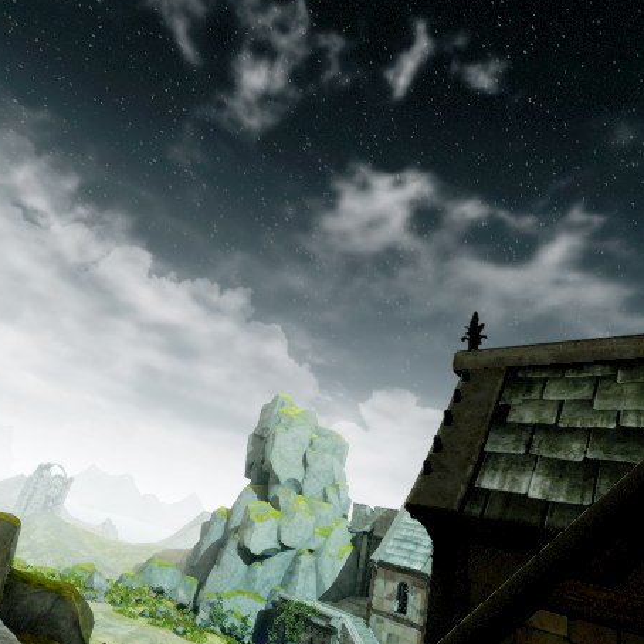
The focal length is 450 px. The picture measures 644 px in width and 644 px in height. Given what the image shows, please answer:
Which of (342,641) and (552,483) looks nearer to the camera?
(552,483)

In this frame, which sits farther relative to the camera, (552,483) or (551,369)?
(551,369)

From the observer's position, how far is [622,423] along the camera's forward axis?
640 centimetres

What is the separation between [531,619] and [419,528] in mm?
30369

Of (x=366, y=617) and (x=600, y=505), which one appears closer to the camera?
(x=600, y=505)

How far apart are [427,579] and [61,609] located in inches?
887

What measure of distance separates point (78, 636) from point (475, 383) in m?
14.0

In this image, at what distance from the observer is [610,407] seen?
671cm

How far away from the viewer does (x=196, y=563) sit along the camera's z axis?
39.3 m

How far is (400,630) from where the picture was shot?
2811 cm

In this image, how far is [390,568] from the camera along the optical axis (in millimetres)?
30151

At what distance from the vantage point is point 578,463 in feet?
20.1

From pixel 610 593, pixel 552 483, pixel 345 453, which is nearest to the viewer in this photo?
pixel 610 593

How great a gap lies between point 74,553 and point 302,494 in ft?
145

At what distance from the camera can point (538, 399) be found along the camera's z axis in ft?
24.3

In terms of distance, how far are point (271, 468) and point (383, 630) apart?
1591cm

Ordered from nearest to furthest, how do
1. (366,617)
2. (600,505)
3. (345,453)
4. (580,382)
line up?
(600,505) < (580,382) < (366,617) < (345,453)

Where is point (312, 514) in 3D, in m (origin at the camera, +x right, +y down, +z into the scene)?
(-0.90, 15.96, 36.69)

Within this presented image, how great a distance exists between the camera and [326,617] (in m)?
28.3

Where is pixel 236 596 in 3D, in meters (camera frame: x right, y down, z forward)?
(-6.48, 20.58, 32.30)

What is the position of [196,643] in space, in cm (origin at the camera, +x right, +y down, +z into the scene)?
(-692, 1768, 2336)

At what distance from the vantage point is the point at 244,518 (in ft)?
118

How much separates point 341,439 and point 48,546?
48.6 metres
